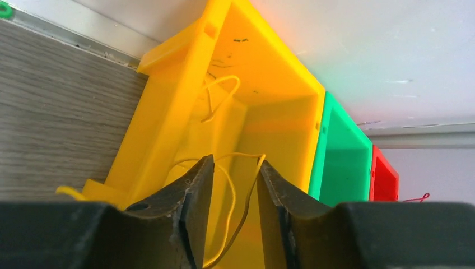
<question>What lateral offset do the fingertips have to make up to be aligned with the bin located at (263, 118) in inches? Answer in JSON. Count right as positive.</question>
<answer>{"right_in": 1.0}</answer>
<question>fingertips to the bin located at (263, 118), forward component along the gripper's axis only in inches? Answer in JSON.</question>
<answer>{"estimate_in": 2.7}</answer>
